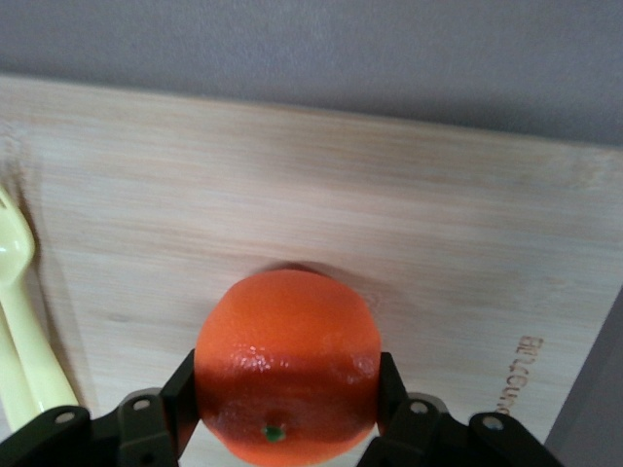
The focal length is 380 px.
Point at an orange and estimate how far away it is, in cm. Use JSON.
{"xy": [288, 347], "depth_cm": 12.5}
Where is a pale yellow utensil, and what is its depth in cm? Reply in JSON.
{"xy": [51, 389], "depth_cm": 20.0}
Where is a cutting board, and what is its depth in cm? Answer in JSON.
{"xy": [477, 240], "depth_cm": 15.4}
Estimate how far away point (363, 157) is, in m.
0.146
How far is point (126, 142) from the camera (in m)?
0.152
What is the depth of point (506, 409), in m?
0.187
